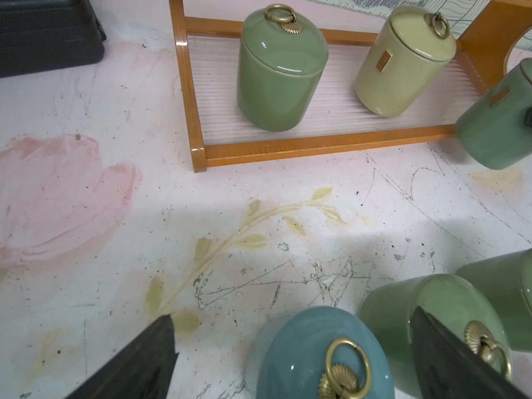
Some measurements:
Exercise: find the lateral displacement from the fingertips to the black case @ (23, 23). In millimeters, please. Digits only. Positive means left. -> 219
Vertical misalignment, gripper frame, to the black case: how much and which way, in millimeters? Digits only. Use signs: + is down. -> -111
To center the sage-green tea canister @ (283, 54) on the gripper's axis, what sideways and vertical motion is required, in millimeters? Digits only. Positive means left and down. -> (8, -89)
Under 70 mm from my fingertips to the green canister @ (447, 297)? -> No
So how far away from us is the black case in this picture, in millimeters? Digits only. -> 197
